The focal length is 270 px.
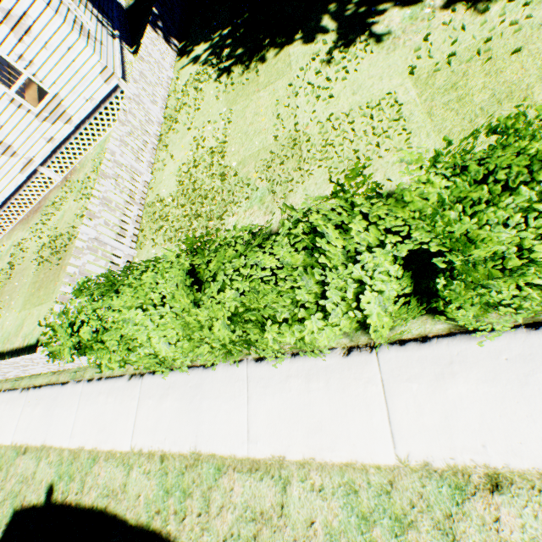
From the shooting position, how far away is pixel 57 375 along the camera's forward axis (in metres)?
6.13

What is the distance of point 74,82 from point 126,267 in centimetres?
1050

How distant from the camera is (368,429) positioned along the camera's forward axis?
114 inches

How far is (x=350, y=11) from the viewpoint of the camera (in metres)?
6.13

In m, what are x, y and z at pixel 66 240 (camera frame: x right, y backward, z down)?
(-6.83, -9.05, -1.00)

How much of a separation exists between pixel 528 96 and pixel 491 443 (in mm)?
4178

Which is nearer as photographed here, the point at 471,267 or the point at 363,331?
the point at 471,267

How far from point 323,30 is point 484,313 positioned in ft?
23.7

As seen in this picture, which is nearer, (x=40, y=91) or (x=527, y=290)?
(x=527, y=290)

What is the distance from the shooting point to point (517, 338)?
2.60 meters

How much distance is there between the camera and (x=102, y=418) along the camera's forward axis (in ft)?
16.1

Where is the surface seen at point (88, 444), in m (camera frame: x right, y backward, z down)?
(-3.26, -4.85, 3.10)

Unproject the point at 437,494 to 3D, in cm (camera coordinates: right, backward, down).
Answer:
(151, -246, 202)

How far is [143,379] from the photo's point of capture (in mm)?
4789

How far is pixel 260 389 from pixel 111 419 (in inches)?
122

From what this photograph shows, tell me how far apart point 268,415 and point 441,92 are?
5338mm

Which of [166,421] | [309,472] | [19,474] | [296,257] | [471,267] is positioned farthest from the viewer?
[19,474]

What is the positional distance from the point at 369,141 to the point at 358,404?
390 centimetres

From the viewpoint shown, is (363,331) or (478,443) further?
(363,331)

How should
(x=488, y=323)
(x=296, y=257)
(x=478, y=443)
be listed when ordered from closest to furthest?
(x=296, y=257)
(x=478, y=443)
(x=488, y=323)

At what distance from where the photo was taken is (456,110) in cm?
392

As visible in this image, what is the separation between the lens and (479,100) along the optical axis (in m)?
3.81

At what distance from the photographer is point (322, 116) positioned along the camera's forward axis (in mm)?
5262
